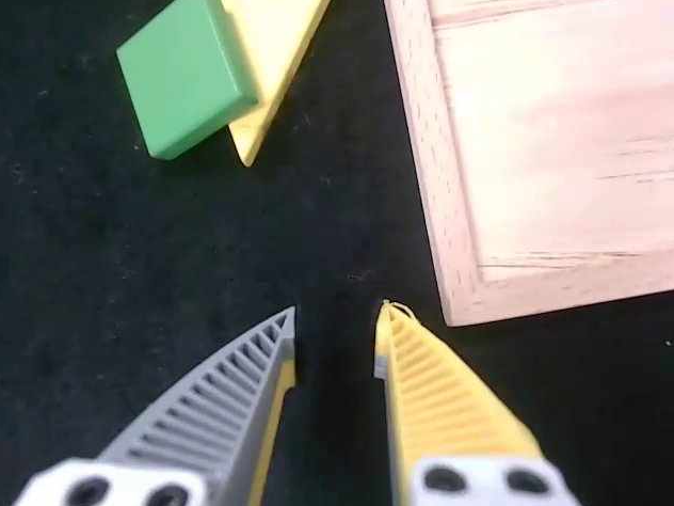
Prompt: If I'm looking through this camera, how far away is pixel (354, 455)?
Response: about 13.1 cm

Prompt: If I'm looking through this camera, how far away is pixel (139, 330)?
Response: about 13.7 cm

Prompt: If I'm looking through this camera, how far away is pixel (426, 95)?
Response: about 13.6 cm

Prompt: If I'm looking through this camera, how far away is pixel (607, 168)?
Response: about 13.4 cm

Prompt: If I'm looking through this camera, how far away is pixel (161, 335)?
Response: about 13.6 cm

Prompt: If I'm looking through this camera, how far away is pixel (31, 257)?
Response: about 14.0 cm

